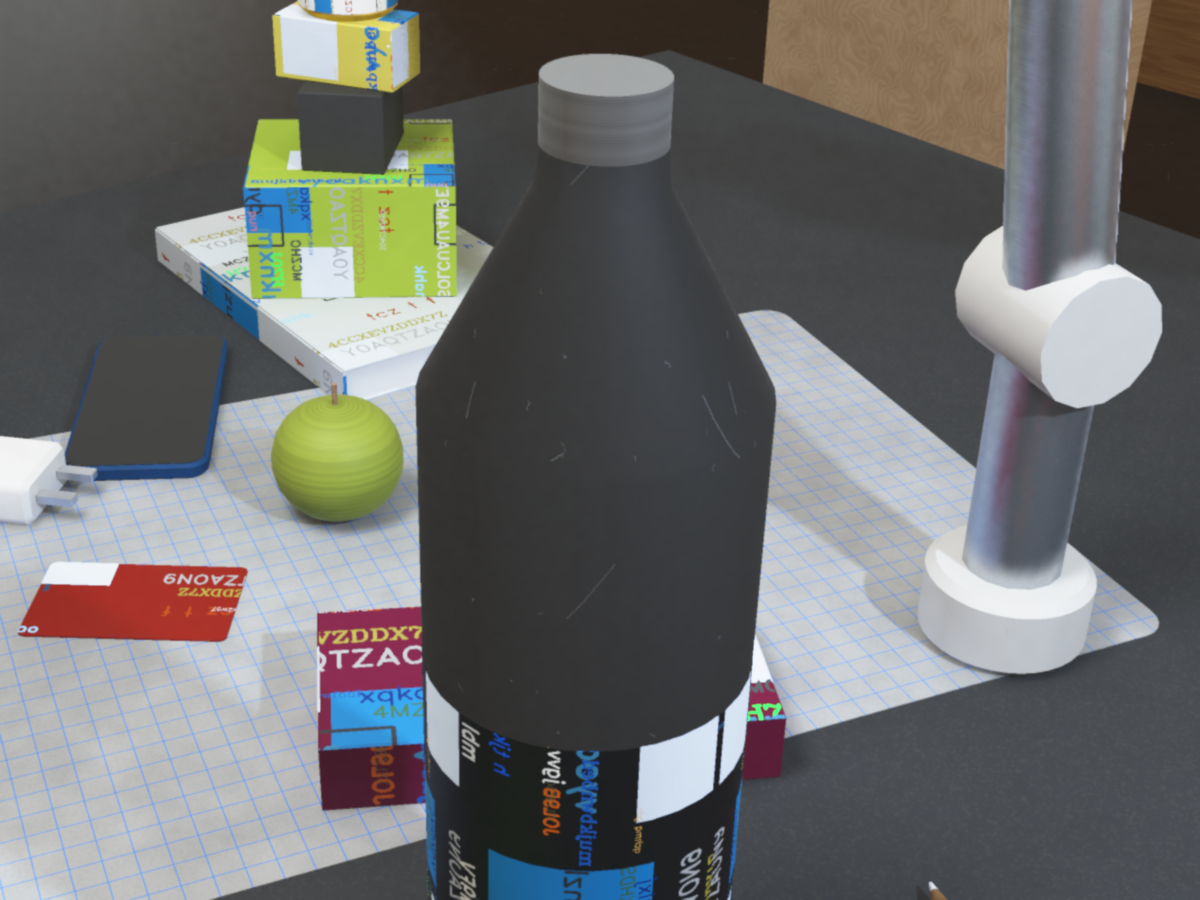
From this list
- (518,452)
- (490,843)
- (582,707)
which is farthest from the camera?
(490,843)

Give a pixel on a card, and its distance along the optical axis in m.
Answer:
[135,602], 0.738 m

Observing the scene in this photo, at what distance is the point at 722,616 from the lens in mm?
423

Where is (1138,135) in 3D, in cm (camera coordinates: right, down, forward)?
(110.6, -64.6, 357.9)

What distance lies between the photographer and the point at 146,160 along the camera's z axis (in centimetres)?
328.7

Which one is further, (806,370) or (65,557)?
(806,370)

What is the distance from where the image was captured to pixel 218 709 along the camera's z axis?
67.9 centimetres

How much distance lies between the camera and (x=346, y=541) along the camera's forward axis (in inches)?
30.92

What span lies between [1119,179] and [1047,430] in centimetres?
10.0

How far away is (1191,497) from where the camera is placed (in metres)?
0.842

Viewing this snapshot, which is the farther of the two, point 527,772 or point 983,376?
point 983,376

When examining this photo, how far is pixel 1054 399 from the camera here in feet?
2.125

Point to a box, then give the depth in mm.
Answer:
(347, 49), 917 mm

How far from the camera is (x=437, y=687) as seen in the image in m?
0.445

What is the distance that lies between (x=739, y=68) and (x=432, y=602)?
3581mm

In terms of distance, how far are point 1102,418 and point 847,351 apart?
0.143 meters

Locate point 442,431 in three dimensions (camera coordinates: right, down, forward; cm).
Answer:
(-3.6, -0.4, 40.3)

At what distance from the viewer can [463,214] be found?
1.122 metres

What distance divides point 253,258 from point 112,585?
0.826ft
